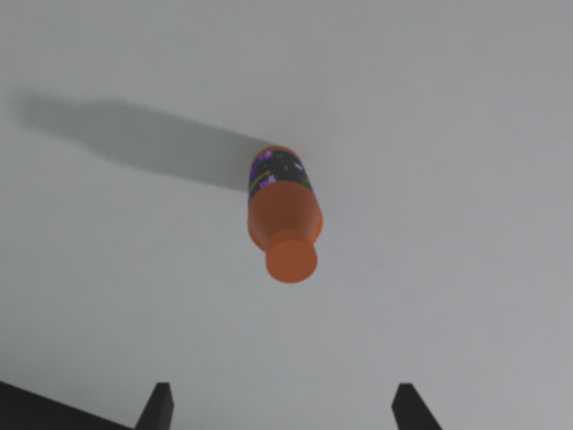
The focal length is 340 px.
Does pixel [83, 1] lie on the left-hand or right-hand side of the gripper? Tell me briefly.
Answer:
Confirmed: left.
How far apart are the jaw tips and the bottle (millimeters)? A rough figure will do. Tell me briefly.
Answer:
My estimate: 115 millimetres.
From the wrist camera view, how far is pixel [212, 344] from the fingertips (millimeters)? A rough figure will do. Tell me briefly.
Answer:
Looks like 344 millimetres.
